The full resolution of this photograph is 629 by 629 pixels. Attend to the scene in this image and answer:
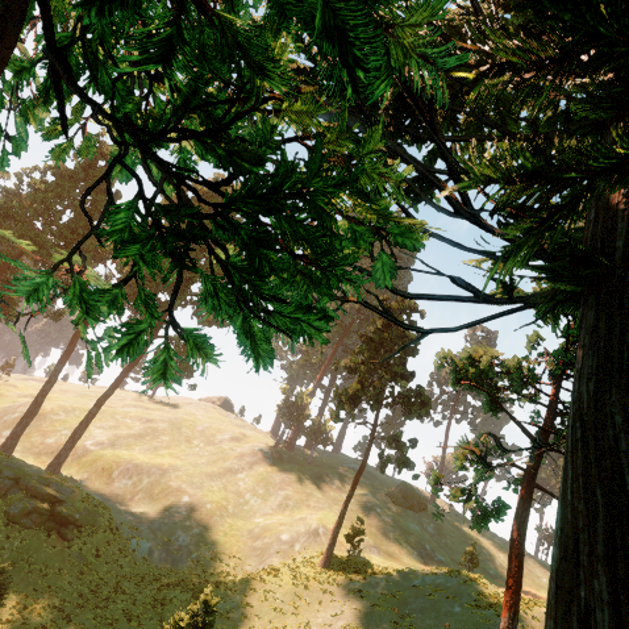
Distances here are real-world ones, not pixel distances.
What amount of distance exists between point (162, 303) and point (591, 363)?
47.4 meters

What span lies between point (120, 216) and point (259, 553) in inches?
1538

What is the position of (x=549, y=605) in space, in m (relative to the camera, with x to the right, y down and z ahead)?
(2.44, 3.04, 4.11)

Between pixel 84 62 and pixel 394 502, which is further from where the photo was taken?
pixel 394 502

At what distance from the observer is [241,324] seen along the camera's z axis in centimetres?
199

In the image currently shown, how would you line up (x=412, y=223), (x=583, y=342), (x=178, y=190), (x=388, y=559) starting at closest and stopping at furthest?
(x=178, y=190) → (x=412, y=223) → (x=583, y=342) → (x=388, y=559)

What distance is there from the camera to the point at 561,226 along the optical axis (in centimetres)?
410

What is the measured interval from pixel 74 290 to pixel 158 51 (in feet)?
2.97

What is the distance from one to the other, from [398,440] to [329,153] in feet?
114

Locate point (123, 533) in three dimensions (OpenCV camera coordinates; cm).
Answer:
(-1473, 1697, 3144)

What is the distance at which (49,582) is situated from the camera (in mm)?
25463

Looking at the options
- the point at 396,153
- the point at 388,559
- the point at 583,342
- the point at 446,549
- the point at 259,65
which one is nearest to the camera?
the point at 259,65

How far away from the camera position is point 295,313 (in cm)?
190

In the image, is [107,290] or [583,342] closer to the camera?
[107,290]

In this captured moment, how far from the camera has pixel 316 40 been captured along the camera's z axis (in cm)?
124

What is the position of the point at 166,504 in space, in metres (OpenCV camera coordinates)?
(-13.91, 18.03, 38.59)

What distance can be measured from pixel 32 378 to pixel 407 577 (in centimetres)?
6924

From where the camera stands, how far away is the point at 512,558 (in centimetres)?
1268

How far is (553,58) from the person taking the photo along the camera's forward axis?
3.39 meters

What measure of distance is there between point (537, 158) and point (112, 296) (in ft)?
11.9

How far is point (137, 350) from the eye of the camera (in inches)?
67.0

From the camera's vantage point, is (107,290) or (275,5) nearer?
(275,5)

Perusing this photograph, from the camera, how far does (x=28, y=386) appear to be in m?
63.5
